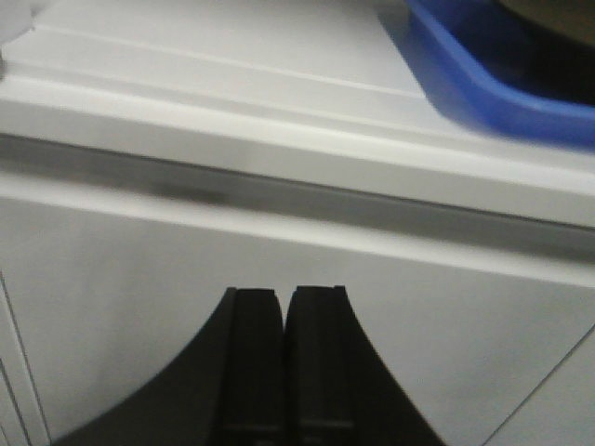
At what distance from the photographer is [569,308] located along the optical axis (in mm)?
302

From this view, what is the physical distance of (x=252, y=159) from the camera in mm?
246

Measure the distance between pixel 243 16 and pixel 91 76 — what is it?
0.174 metres

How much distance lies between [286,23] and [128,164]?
211mm

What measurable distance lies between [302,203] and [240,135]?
0.180ft

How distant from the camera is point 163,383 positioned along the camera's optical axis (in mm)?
75

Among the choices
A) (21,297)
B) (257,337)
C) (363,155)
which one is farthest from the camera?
(21,297)

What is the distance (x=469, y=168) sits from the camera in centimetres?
24.8

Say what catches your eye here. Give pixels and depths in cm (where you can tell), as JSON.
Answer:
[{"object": "grey-white panel", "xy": [140, 308], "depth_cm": 30.9}, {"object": "tray", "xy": [502, 88]}]

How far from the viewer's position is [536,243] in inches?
11.07

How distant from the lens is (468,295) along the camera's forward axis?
0.969 feet

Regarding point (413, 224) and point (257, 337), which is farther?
point (413, 224)

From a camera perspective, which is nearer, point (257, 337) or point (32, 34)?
point (257, 337)

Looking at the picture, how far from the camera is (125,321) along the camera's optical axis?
319 mm

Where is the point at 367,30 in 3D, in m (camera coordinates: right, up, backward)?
(0.072, 0.153, -0.408)

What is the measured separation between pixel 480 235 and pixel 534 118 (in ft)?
0.240

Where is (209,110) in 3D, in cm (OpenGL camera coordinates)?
(-4.1, 5.0, -24.7)

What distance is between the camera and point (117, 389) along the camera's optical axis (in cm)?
37.2
